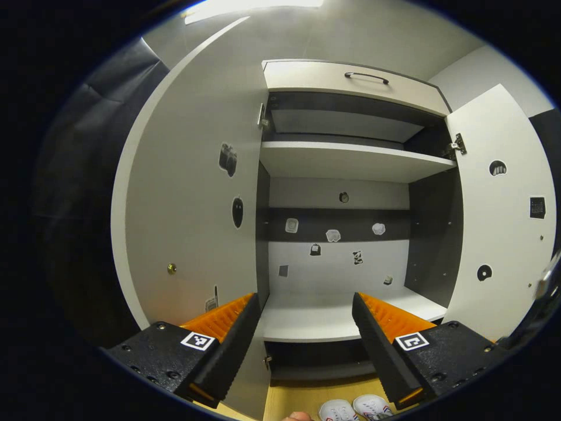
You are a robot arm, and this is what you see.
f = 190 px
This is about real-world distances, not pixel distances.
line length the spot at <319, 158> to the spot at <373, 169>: 0.15 m
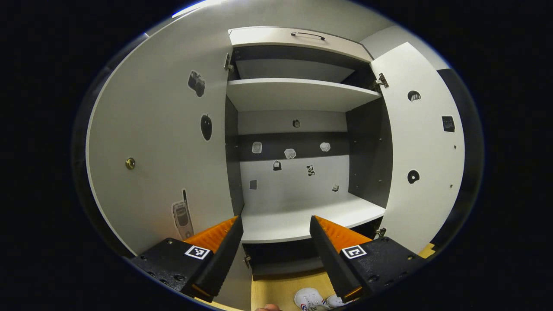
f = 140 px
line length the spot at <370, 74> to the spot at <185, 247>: 0.63 m
